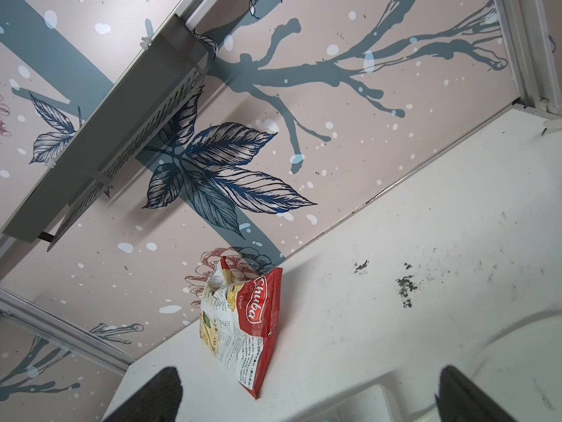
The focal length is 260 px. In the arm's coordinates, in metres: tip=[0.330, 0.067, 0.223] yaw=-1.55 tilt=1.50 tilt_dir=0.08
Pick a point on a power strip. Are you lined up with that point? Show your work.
Power strip: pixel (368, 415)
Spot straight below the gripper: below the picture
Offset right in the picture ≈ -0.061 m
Offset up in the picture ≈ 0.068 m
Picture right, in the arm's axes = (cos(yaw), sin(yaw)) = (cos(-1.55), sin(-1.55)) = (0.021, -1.000)
Picture up, in the arm's axes = (-sin(yaw), cos(yaw)) = (1.000, 0.021)
Move = offset right * picture right + offset up * picture up = -0.061 * (0.021, -1.000) + 0.068 * (1.000, 0.021) = (0.067, 0.062) m
Target = tip + move = (0.330, 0.067) + (0.067, 0.062) = (0.397, 0.129) m
Distance to move = sqrt(0.067^2 + 0.062^2) = 0.091 m
Lined up (within 0.02 m)? 0.091 >= 0.02, so no
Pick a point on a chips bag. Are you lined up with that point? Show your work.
Chips bag: pixel (238, 305)
Spot straight below the gripper: below the picture
Offset right in the picture ≈ -0.233 m
Offset up in the picture ≈ 0.254 m
Picture right, in the arm's axes = (cos(yaw), sin(yaw)) = (cos(-1.55), sin(-1.55)) = (0.021, -1.000)
Picture up, in the arm's axes = (-sin(yaw), cos(yaw)) = (1.000, 0.021)
Move = offset right * picture right + offset up * picture up = -0.233 * (0.021, -1.000) + 0.254 * (1.000, 0.021) = (0.249, 0.238) m
Target = tip + move = (0.330, 0.067) + (0.249, 0.238) = (0.579, 0.305) m
Distance to move = sqrt(0.249^2 + 0.238^2) = 0.344 m
Lined up (within 0.02 m)? 0.344 >= 0.02, so no
